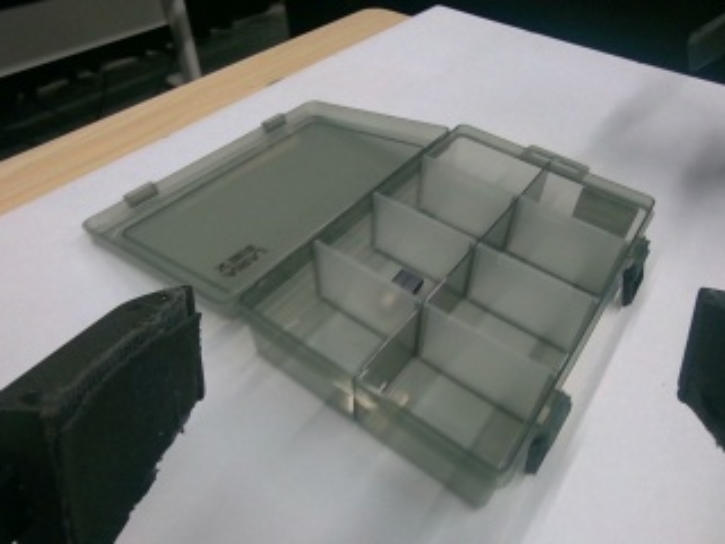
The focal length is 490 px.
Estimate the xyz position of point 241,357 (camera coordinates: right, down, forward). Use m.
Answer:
(-0.059, 0.042, 0.247)

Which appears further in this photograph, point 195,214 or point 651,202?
point 195,214

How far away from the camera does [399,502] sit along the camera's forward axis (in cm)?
19.9

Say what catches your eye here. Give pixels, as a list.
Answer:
- box [449,307]

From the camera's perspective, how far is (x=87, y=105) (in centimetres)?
173.7

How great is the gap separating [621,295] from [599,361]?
0.171 feet

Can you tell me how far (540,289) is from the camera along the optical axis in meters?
0.23

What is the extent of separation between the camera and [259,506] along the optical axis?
7.82 inches

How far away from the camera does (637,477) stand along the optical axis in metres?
0.20

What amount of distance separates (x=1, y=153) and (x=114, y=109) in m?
0.36

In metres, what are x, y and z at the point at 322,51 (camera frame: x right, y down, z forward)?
(-0.042, -0.238, 0.532)

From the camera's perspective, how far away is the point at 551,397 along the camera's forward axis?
0.19 metres

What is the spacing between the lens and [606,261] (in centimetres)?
25.4

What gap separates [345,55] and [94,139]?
0.789 feet

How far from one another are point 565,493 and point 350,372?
0.10 meters

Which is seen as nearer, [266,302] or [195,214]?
[266,302]

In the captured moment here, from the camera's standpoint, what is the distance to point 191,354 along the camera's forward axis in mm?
85

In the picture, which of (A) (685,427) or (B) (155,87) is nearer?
(A) (685,427)
